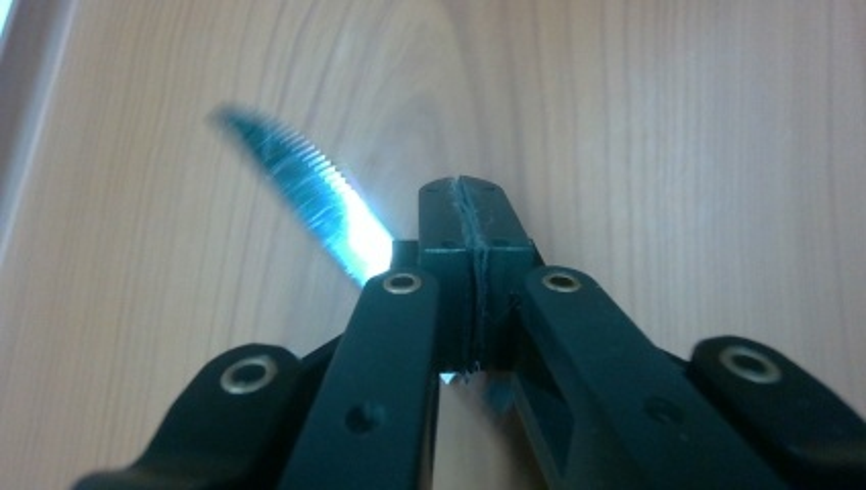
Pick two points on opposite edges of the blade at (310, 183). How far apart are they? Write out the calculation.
True span ≈ 1.6 cm
Edge pixels: (288, 202), (332, 165)
Apparent span = √((332 - 288)² + (202 - 165)²) = 57 px
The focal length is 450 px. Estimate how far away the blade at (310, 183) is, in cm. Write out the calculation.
Depth = focal length × true span / apparent span = 450 × 1.6 / 57 = 12.6 cm
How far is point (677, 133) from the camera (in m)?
0.106
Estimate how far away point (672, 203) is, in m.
0.103
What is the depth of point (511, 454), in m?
0.096
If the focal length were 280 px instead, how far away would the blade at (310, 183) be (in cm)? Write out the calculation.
Depth = focal length × true span / apparent span = 280 × 1.6 / 57 = 7.9 cm
